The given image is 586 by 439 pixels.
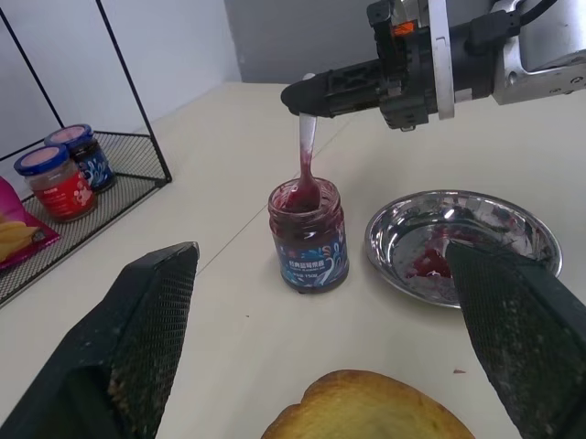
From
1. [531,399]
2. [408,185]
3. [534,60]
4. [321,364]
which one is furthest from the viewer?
[408,185]

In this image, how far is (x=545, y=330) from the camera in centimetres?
6.1

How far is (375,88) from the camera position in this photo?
0.729 ft

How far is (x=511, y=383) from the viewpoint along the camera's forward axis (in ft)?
0.239

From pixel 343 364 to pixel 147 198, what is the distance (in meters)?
0.336

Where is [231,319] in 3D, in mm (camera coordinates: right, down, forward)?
(-48, 75, 281)

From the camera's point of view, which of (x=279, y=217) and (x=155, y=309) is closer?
(x=155, y=309)

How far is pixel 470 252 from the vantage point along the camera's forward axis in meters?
0.088

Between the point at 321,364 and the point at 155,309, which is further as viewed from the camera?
the point at 321,364

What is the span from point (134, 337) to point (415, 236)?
280 mm

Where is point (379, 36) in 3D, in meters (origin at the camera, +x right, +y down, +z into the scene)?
(0.047, -0.102, 0.195)

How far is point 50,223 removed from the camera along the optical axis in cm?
44.3

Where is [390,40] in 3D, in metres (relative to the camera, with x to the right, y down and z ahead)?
(0.053, -0.100, 0.197)

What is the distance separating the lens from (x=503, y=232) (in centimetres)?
28.9

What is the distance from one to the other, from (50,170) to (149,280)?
42.1 centimetres

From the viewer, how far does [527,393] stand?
0.068 m

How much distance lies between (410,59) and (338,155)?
0.266 m

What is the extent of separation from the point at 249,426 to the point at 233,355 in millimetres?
52

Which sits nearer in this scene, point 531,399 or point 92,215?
point 531,399

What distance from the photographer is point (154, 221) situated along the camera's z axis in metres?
0.415

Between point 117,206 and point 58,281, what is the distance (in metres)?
0.127

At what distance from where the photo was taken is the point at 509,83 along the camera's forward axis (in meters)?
0.194

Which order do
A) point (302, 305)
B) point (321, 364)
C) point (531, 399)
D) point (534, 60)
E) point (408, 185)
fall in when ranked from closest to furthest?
1. point (531, 399)
2. point (534, 60)
3. point (321, 364)
4. point (302, 305)
5. point (408, 185)
